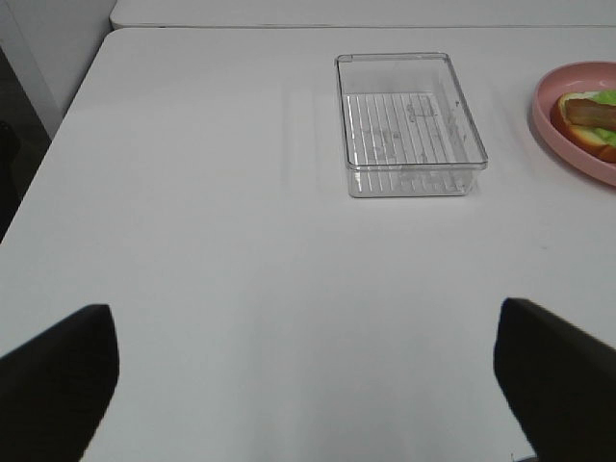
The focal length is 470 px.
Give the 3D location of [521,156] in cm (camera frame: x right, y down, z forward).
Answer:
(23.5, -5.8, 52.2)

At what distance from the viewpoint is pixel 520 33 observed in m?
0.69

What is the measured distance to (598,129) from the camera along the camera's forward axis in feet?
1.66

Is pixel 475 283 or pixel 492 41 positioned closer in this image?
pixel 475 283

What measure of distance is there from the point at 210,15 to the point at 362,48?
236mm

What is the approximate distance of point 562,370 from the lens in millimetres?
95

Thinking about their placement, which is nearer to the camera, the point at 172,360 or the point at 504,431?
the point at 504,431

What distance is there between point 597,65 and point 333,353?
488 mm

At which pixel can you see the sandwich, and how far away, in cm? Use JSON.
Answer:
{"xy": [592, 119], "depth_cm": 50.8}

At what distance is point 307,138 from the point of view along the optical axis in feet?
1.77

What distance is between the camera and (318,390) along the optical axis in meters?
0.36

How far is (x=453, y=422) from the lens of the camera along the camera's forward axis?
342 millimetres

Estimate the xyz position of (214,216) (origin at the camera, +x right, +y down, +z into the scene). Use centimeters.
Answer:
(-9.0, 0.6, 46.6)

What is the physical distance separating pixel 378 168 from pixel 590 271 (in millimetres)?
207

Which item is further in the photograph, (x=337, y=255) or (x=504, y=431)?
(x=337, y=255)

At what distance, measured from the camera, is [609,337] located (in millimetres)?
385

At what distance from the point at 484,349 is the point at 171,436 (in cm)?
24.3

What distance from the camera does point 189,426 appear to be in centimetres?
34.0

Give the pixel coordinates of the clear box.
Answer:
(409, 126)
